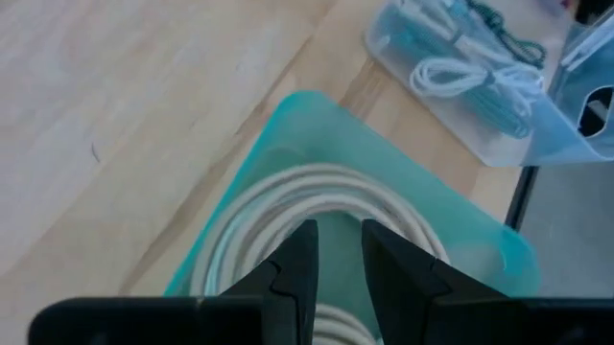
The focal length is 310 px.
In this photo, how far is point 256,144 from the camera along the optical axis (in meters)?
0.21

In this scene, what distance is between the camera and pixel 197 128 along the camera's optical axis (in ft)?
0.65

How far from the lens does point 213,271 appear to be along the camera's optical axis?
0.18 meters

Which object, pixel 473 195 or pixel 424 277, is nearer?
pixel 424 277

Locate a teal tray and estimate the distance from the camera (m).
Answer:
[317, 125], 0.227 m

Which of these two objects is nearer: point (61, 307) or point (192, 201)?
point (61, 307)

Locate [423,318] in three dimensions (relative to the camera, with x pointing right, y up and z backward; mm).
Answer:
(22, -28, -61)

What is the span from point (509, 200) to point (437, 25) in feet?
0.55

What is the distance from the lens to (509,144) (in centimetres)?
29.0

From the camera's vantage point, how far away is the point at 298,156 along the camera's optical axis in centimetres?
21.8

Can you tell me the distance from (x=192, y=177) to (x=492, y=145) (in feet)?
0.85

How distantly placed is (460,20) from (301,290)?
28.3 cm

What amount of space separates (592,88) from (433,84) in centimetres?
20.6

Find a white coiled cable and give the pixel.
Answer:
(317, 187)

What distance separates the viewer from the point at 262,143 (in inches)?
8.29

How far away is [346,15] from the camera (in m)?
0.26

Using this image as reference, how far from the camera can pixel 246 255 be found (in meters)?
0.18

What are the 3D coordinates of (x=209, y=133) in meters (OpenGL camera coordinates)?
(-0.064, 0.027, -0.200)

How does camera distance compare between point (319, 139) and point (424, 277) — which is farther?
point (319, 139)
